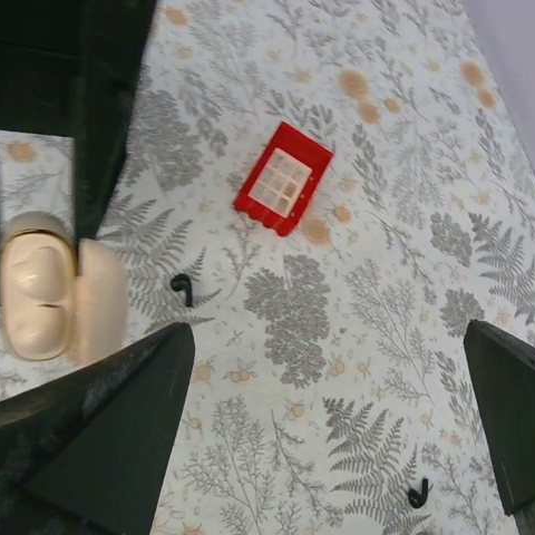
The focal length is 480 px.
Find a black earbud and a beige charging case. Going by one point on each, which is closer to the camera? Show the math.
Black earbud: at (180, 284), depth ~ 43.0 cm
Beige charging case: at (65, 311), depth ~ 17.0 cm
Compare the depths: 17.0 < 43.0
Answer: beige charging case
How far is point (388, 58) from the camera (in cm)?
61.9
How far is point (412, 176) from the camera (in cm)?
58.1
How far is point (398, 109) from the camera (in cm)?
60.2
